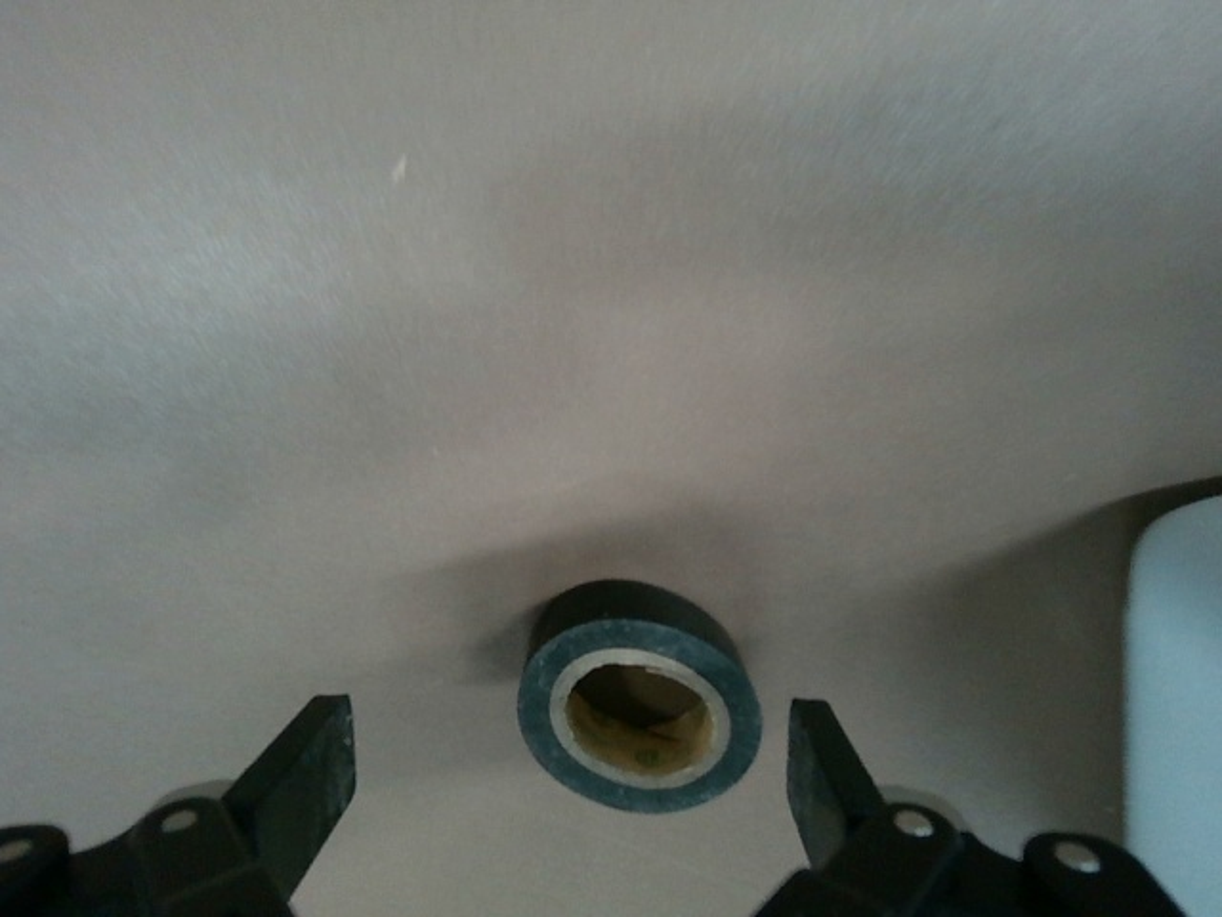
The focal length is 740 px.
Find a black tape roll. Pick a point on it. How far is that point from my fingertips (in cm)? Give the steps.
Where the fingertips would meet: at (570, 746), depth ≈ 16.4 cm
Black tape roll: at (638, 707), depth ≈ 17.6 cm
Ahead = object depth - fingertip depth = 17.6 - 16.4 = 1.2 cm
Right of the fingertips ≈ 1.5 cm
Down from the fingertips ≈ -0.5 cm
Total distance = √(ahead² + right² + down²) = √(1.2² + 1.5² + (-0.5)²) = 2.0 cm
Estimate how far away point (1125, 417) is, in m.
0.157
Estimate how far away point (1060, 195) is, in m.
0.144
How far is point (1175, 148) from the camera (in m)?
0.141
